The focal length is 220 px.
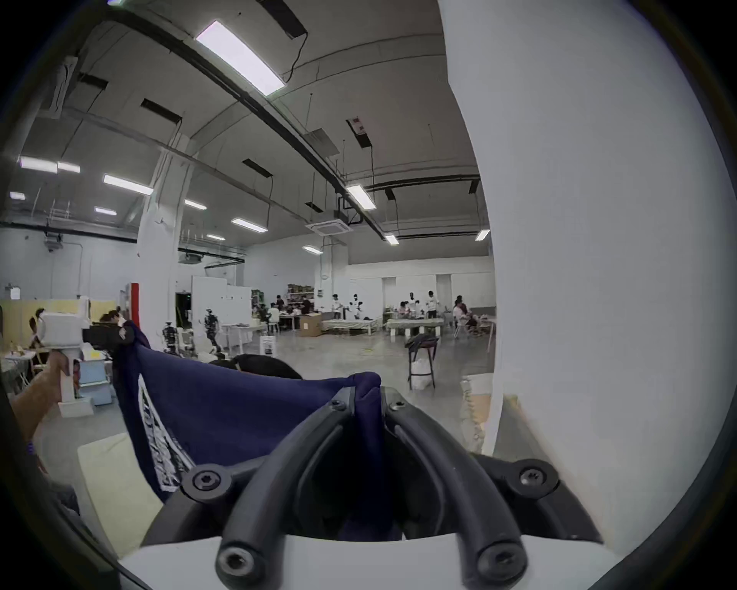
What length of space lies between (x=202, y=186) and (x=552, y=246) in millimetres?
8243

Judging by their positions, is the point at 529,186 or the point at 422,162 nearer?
the point at 529,186

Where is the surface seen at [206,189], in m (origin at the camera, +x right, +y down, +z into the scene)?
(-5.314, -3.494, 5.328)

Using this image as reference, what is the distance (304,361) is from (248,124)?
18.317 ft

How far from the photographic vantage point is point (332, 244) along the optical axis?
29.116 ft

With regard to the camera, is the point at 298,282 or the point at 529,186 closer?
the point at 529,186

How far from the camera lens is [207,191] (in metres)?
5.477

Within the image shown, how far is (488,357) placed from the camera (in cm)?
406.6

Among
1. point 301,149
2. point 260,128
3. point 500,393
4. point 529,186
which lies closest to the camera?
point 529,186

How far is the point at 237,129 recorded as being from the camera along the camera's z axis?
3.509m

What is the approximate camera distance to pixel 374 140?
4694 mm

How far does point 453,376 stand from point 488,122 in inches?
134.48

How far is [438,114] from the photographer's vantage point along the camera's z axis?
3.668m

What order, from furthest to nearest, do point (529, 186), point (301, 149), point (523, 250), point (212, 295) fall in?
point (212, 295)
point (301, 149)
point (523, 250)
point (529, 186)

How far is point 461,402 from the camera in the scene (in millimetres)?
2337

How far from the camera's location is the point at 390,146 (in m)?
4.949

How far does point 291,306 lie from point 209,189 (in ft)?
18.477

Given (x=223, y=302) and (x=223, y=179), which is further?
(x=223, y=302)

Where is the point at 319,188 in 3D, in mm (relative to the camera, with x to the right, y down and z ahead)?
(-1681, -3687, 6802)

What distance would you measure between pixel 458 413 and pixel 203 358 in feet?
14.149

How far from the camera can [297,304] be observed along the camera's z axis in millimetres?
8855

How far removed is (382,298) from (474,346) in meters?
4.114

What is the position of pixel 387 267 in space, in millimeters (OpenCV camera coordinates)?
(731, -1105, 8393)
